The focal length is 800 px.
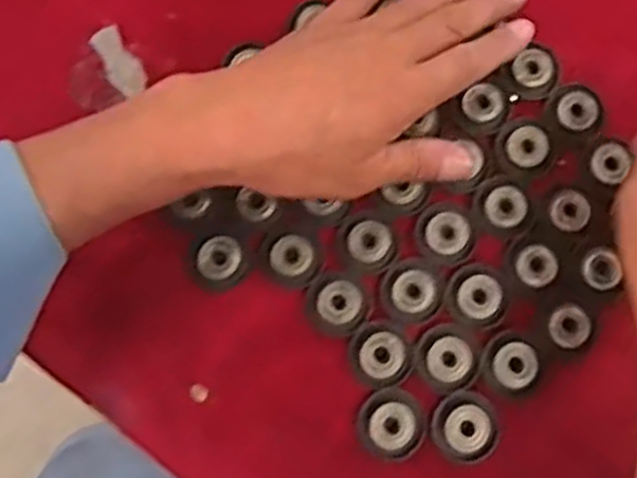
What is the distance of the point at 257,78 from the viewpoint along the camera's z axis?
0.364 meters

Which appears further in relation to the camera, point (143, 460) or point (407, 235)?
point (143, 460)

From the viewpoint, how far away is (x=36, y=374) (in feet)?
3.878

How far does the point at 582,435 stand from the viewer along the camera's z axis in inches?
15.88

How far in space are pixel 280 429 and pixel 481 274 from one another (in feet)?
0.416

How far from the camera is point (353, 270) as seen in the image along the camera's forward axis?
0.421m

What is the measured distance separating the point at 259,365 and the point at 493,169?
15.7 cm

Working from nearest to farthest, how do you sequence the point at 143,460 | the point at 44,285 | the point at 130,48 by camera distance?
the point at 44,285 < the point at 130,48 < the point at 143,460

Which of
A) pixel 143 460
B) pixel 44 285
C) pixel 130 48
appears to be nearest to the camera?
pixel 44 285

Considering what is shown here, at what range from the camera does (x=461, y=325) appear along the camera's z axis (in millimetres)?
413

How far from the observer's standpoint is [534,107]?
427 millimetres

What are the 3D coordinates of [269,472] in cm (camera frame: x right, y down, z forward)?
(-2.1, 11.3, 43.2)

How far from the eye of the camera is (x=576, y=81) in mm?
412

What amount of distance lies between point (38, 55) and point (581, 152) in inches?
11.90

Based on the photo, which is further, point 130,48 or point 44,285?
point 130,48

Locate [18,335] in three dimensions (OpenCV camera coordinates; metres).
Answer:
(-0.136, 0.041, 0.410)

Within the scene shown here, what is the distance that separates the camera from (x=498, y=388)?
41.1cm

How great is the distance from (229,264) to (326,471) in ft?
0.371

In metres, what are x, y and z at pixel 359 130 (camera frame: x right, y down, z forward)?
(0.020, -0.052, 0.374)

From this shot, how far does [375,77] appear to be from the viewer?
37.5 centimetres

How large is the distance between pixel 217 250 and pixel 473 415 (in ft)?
0.503

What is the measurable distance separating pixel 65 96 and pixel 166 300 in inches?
4.97
